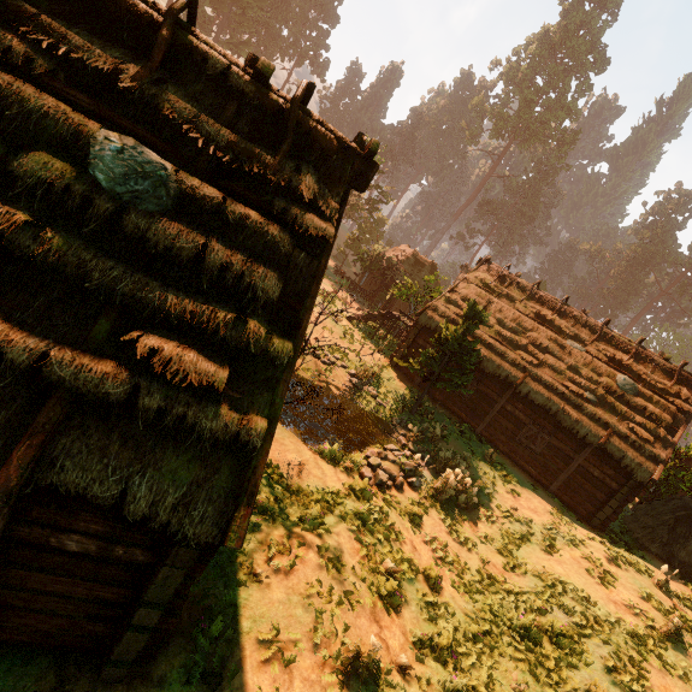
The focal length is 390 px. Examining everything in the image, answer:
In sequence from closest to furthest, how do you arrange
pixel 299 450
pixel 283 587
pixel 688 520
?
1. pixel 283 587
2. pixel 299 450
3. pixel 688 520

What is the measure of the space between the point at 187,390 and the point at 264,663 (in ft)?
16.5

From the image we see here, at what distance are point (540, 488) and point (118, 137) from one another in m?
20.0

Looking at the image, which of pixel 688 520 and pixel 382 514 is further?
pixel 688 520

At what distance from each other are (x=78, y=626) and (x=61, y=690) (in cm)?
71

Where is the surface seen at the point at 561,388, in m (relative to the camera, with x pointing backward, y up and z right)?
(-18.13, -1.95, 10.01)

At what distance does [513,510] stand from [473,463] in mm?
2648

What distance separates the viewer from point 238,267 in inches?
194

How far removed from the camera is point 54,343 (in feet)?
12.3

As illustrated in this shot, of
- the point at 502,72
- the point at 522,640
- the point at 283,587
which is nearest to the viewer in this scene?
the point at 283,587

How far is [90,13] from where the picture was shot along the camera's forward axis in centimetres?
503

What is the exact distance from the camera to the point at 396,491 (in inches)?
525

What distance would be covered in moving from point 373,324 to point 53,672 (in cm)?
2550

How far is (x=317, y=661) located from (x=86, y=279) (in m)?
6.88

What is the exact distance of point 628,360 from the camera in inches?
750

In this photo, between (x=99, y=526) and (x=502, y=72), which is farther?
(x=502, y=72)

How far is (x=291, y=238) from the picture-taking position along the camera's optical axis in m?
5.53

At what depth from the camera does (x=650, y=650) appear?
9702mm

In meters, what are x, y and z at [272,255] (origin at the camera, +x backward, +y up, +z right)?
(-5.31, 1.26, -1.02)

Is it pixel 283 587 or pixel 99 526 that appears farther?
pixel 283 587

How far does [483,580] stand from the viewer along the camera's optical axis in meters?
10.9

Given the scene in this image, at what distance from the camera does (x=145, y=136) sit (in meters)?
4.89

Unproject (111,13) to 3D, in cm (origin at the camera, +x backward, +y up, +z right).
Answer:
(-507, 449, -317)
